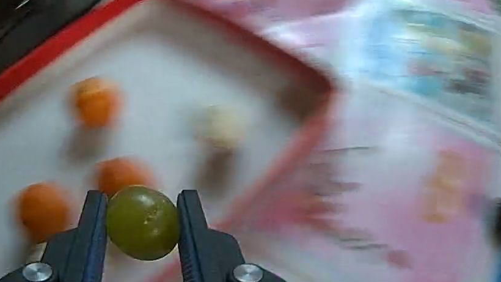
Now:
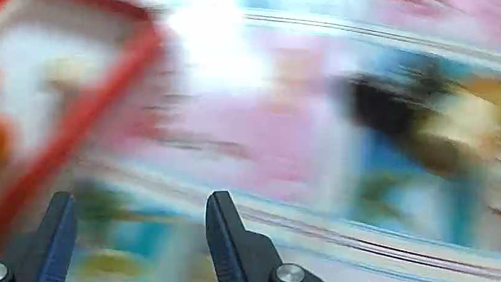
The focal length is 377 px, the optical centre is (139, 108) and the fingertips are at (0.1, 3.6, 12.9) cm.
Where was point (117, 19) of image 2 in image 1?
[281, 73]
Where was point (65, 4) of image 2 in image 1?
[207, 32]
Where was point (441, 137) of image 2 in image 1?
out of view
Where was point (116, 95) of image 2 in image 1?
[286, 173]
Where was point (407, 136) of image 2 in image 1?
out of view
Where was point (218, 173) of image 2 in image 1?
[378, 279]
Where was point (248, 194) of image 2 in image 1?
out of view
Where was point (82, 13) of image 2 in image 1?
[231, 50]
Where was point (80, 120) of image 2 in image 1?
[248, 197]
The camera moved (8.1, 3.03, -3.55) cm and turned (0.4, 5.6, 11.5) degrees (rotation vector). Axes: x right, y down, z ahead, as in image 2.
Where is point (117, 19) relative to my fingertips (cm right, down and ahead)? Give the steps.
In image 1: (281, 73)
Lens distortion: small
Without the rotation = (281, 73) rotated by (-0.4, -5.6, -11.5) degrees = (231, 54)
Shift in x = 231 - 117 = 114 px
Pixels from centre = 231 - 139 = 92 px
Depth = (focal length * move right - pixels from centre * move ahead) / shift = (377 * 8.1 - 92 * (-3.55)) / 114 = (3053.7 - (-326.6)) / 114 = 3380.3 / 114 = 29.7 cm
Right of the camera = (x - centre x) * depth / focal length = (117 - 139) * 29.7 / 377 = -1.7 cm
Down from the camera = (y - centre y) * depth / focal length = (19 - 108) * 29.7 / 377 = -7.0 cm
Offset = (right, down, depth) - fingertips = (-1.7, -7.0, 29.7) - (0.1, 3.6, 12.9) = (-1.8, -10.6, 16.8) cm
If I closed now, would that point be between the fingertips? no
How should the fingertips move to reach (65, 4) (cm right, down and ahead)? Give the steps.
In image 1: (207, 32)
Lens distortion: small
Without the rotation = (207, 32) rotated by (-0.4, -5.6, -11.5) degrees = (154, 27)
Shift in x = 154 - 65 = 89 px
Pixels from centre = 154 - 139 = 15 px
Depth = (focal length * move right - pixels from centre * move ahead) / shift = (377 * 8.1 - 15 * (-3.55)) / 89 = (3053.7 - (-53.25)) / 89 = 3106.95 / 89 = 34.9 cm
Right of the camera: about -7.2 cm
Down from the camera: about -10.0 cm
Offset = (right, down, depth) - fingertips = (-7.2, -10.0, 34.9) - (0.1, 3.6, 12.9) = (-7.3, -13.6, 22.0) cm
If I closed now, would that point be between the fingertips? no
